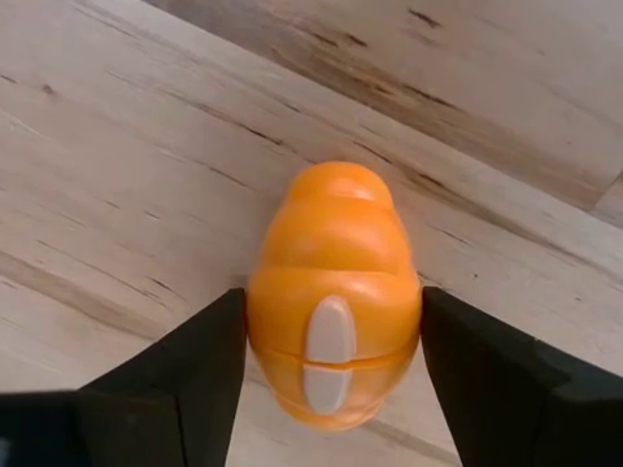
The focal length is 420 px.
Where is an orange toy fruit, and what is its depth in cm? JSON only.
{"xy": [335, 284], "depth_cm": 8.7}
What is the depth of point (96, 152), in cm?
11.5
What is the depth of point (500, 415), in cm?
7.0
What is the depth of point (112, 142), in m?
0.113
